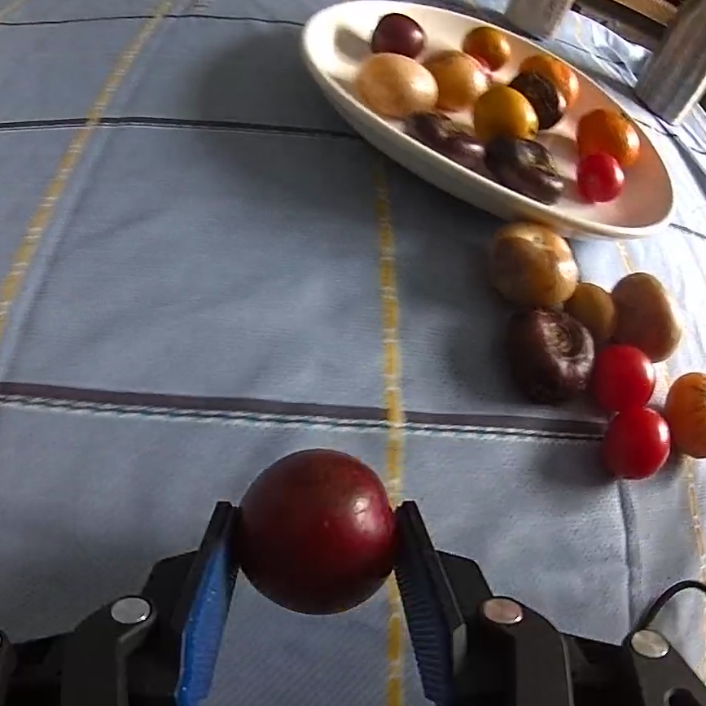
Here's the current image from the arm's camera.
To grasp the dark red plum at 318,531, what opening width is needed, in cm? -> I'd estimate 3.6 cm.
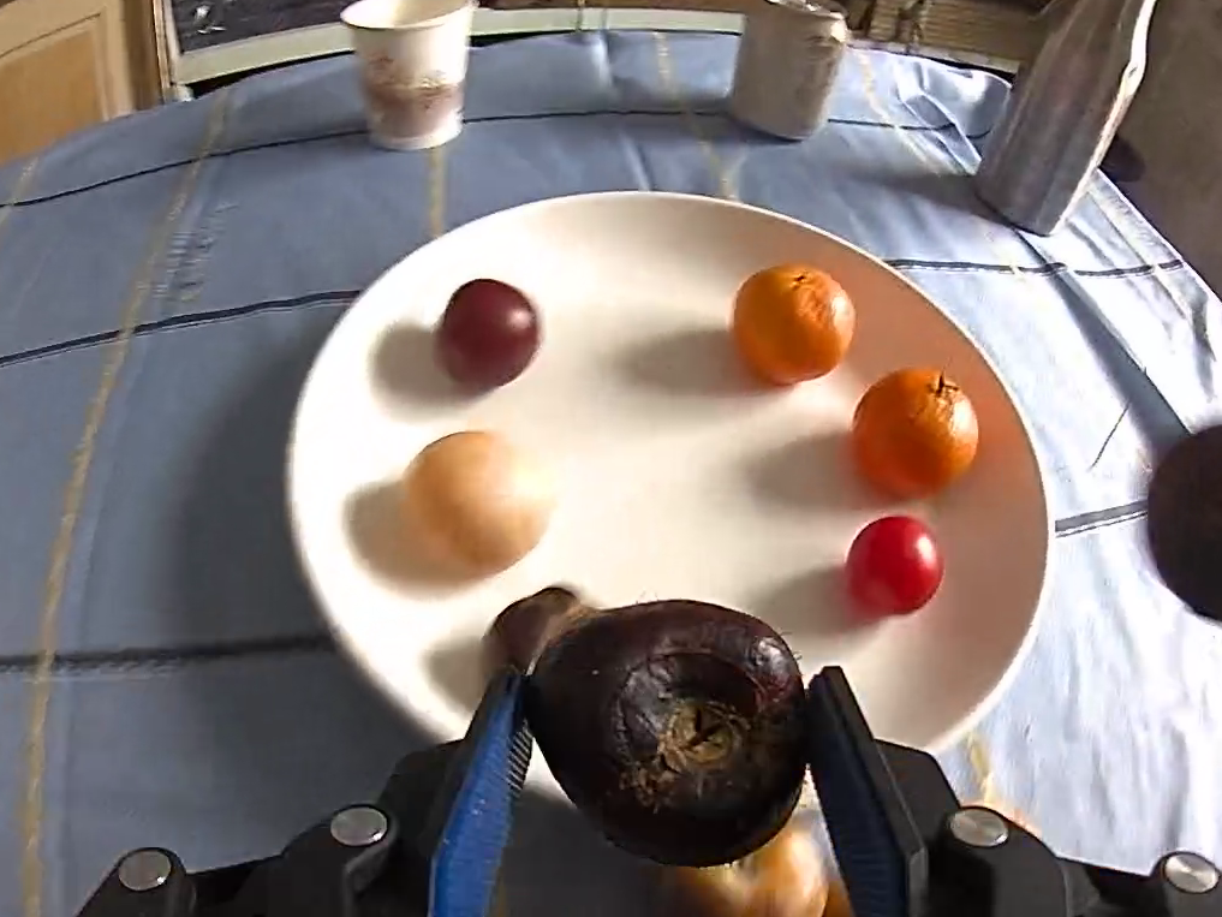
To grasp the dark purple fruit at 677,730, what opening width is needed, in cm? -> I'd estimate 4.2 cm.
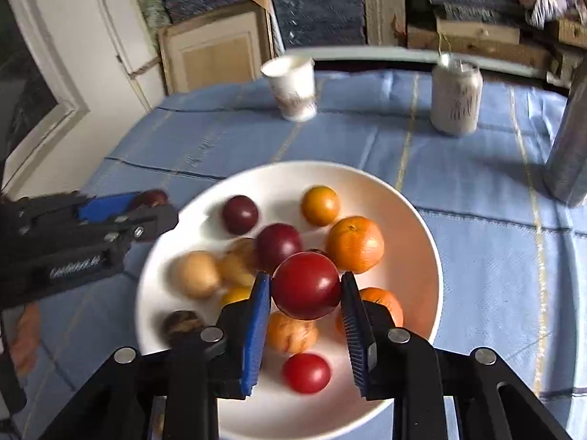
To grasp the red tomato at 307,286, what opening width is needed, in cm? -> I'd estimate 2.8 cm.
